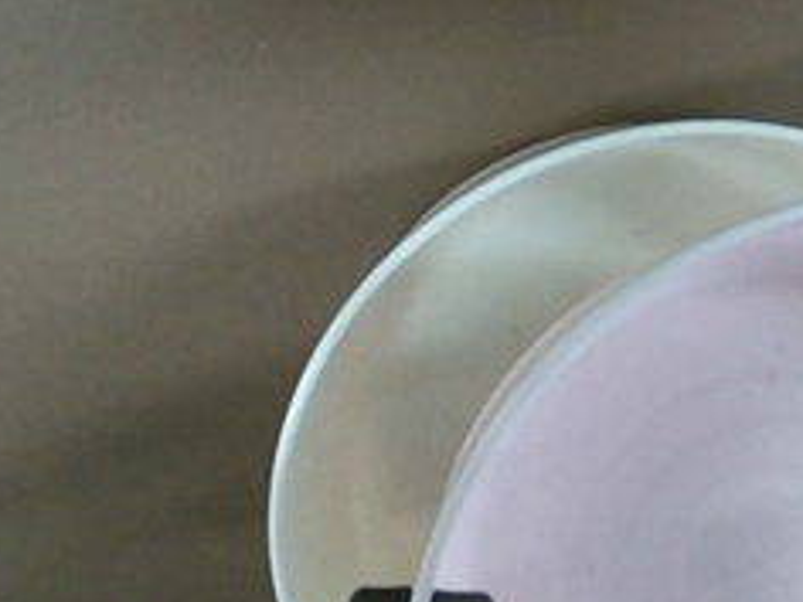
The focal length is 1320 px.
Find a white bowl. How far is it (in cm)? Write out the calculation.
Pixel: (495, 311)
Opposite edges: (270, 533), (763, 126)
Apparent span = √((763 - 270)² + (533 - 126)²) = 639 px
Real span ≈ 10.2 cm
Depth = focal length · real span / apparent span = 1320 · 10.2 / 639 = 21.1 cm
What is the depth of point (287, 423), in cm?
20.9
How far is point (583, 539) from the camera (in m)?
0.20
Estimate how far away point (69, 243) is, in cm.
21.2
